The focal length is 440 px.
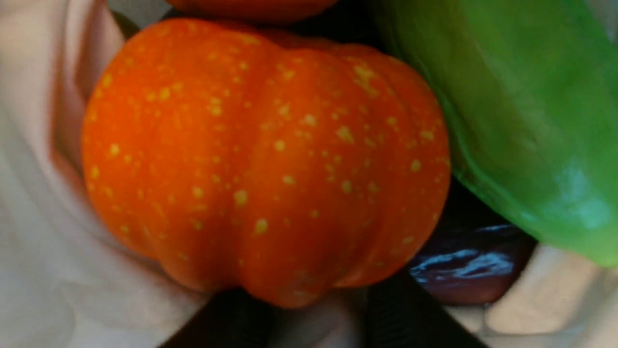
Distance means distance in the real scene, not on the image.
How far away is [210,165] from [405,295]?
4.9 centimetres

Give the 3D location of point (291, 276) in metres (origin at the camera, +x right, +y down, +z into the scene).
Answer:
(-0.003, 0.018, 0.079)

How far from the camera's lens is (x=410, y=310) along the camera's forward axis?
0.09m

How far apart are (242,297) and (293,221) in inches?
0.95

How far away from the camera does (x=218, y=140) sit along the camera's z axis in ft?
0.25

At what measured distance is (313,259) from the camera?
7.9 cm

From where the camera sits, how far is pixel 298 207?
77mm

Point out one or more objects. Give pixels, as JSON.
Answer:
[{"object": "green gourd", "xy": [521, 121]}]

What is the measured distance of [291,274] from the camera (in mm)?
79

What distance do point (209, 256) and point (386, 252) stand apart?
0.04m

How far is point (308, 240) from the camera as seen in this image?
0.258 ft

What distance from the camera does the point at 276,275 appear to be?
0.08 m

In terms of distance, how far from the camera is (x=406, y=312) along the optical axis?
0.282ft

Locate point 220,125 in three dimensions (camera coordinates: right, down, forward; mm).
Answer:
(-16, -10, 77)
